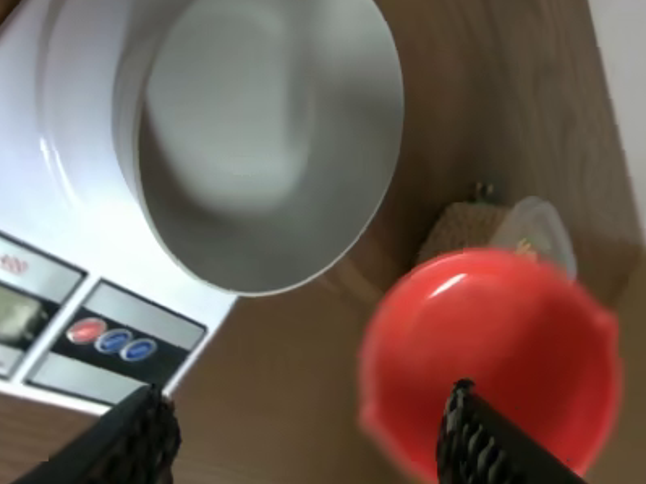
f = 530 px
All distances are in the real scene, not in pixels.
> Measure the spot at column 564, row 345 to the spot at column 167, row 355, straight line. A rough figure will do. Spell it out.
Nineteen centimetres.
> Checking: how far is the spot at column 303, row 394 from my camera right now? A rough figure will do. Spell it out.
Thirty-eight centimetres.
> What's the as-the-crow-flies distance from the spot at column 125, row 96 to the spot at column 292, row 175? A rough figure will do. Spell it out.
Ten centimetres.
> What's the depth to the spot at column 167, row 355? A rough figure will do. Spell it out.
Twenty-six centimetres.
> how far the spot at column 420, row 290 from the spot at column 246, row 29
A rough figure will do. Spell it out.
Thirteen centimetres.
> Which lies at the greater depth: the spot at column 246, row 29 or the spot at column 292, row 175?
The spot at column 292, row 175.
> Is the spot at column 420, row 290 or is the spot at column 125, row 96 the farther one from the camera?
The spot at column 125, row 96.
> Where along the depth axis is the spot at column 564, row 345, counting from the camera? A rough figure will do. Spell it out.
Fourteen centimetres.
